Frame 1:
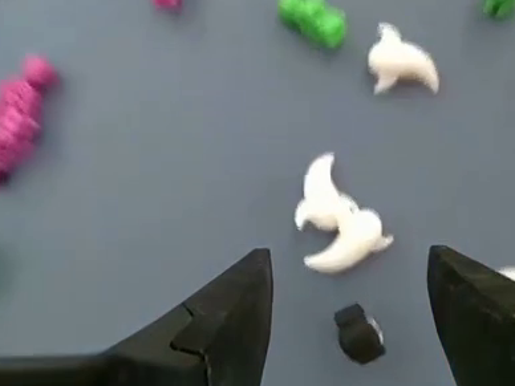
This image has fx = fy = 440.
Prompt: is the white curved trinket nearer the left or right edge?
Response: right

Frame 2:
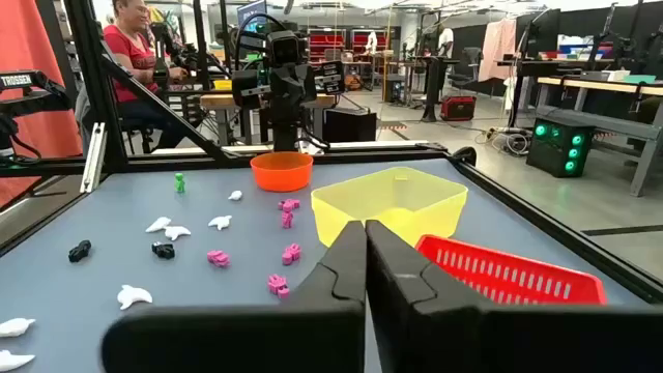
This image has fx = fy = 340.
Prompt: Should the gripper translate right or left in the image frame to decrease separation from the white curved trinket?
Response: left

